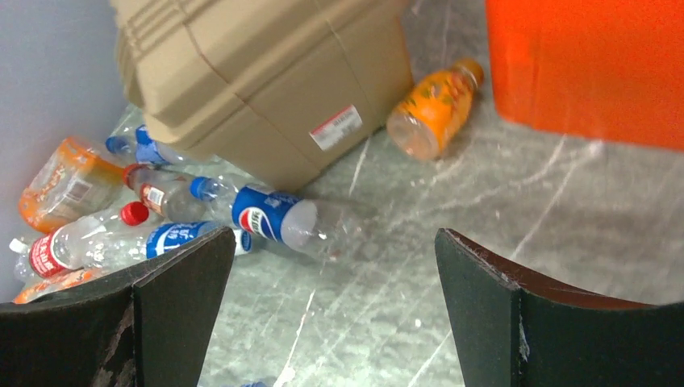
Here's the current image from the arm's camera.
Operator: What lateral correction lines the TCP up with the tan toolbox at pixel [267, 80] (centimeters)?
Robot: Left: 5.7 centimeters
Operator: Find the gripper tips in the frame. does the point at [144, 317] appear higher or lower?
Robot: Lower
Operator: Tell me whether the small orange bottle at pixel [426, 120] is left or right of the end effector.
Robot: Right
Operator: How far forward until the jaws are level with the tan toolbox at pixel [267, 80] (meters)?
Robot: 0.157 meters
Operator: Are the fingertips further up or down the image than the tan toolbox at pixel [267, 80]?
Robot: Down
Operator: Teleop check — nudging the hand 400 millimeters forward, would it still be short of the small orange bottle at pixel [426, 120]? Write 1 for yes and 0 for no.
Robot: 0
